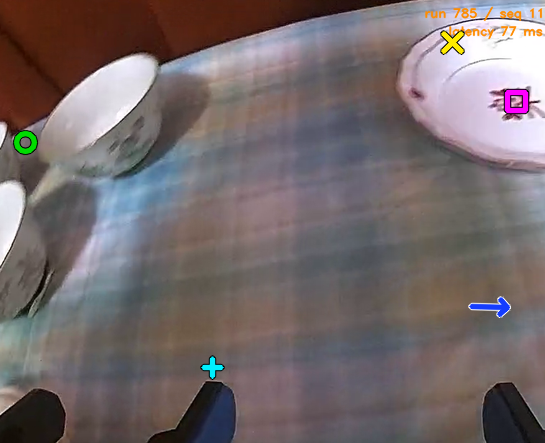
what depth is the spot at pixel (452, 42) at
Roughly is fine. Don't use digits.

thirty-one centimetres

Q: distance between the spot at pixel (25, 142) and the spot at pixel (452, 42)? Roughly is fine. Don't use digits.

fifty centimetres

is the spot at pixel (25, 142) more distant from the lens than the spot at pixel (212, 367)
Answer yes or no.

yes

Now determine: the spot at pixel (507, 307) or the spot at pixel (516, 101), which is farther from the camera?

the spot at pixel (516, 101)

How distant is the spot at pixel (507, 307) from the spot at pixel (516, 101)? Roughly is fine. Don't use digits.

seventeen centimetres

